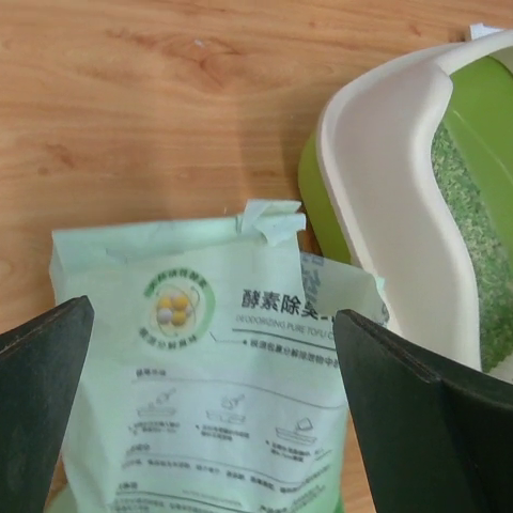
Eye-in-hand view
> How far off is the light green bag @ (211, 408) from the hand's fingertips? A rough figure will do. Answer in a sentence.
The distance separating the light green bag from the fingertips is 5 in.
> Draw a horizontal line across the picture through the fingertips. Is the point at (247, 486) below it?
Yes.
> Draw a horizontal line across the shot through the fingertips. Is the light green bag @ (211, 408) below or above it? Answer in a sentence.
In the shot, the light green bag @ (211, 408) is below the fingertips.
